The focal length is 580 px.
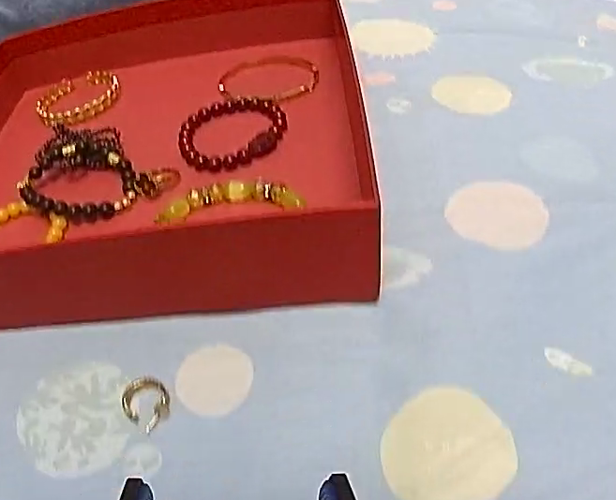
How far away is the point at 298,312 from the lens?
0.743ft

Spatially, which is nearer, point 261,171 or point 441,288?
point 441,288

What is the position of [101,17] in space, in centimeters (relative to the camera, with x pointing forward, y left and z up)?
(36.8, 13.7, 16.9)

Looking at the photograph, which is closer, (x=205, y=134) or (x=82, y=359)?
(x=82, y=359)

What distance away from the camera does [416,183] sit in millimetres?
275

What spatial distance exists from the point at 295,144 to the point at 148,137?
0.292 feet

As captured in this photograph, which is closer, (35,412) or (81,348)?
(35,412)

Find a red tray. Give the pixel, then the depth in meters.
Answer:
(128, 286), 0.215 meters

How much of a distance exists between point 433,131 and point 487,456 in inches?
7.18

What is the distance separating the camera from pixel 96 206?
0.276 m

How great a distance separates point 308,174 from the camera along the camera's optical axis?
0.285 metres

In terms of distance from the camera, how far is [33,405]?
206 mm

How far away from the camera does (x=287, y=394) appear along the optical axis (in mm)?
202

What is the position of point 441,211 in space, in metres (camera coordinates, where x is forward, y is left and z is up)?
(0.260, -0.060, 0.019)

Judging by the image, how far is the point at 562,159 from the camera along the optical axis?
282 mm

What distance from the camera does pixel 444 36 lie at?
0.387m

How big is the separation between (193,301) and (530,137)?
0.200 meters

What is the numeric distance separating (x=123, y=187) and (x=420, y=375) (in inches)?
6.93
